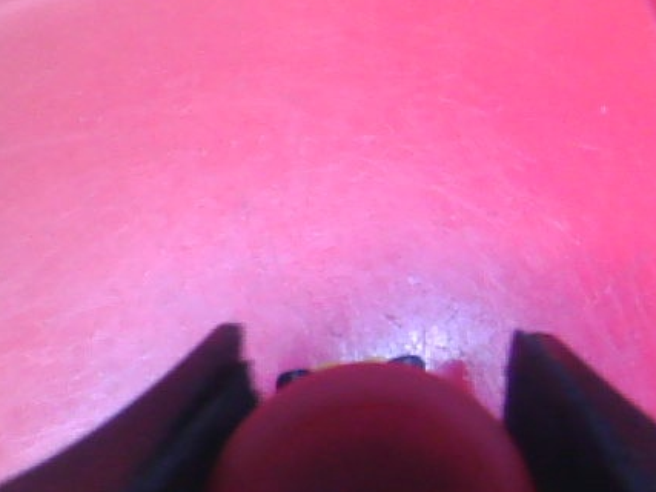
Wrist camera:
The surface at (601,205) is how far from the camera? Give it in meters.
about 0.165 meters
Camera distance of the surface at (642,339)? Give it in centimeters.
about 15.8 centimeters
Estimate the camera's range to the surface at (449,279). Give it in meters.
about 0.161 meters
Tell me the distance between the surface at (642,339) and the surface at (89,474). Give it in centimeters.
about 12.1 centimeters
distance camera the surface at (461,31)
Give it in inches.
about 6.9 inches
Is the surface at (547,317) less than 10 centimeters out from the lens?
no
